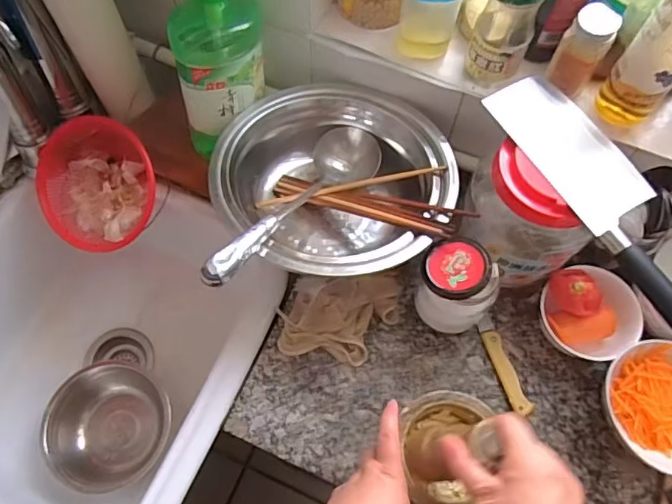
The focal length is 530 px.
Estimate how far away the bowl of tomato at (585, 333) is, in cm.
61.7
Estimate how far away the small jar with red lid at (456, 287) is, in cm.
59.8
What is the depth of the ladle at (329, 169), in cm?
59.7
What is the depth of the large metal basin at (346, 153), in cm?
64.7
